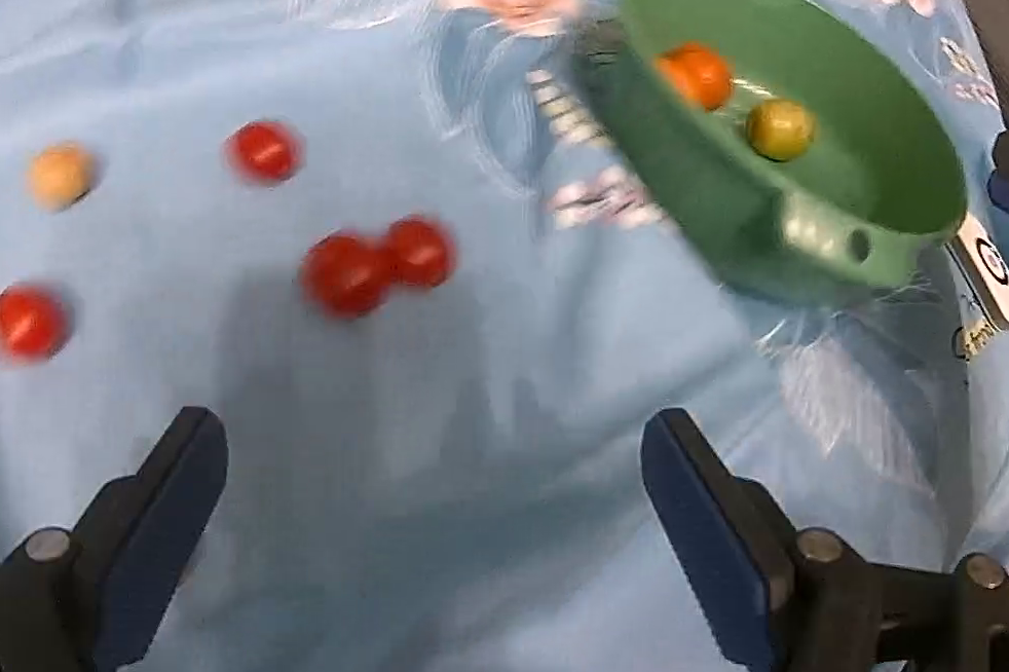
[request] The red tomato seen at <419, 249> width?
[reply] 2.3 cm.
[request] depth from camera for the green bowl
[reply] 19.7 cm.
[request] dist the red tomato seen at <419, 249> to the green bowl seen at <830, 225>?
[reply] 15.3 cm.
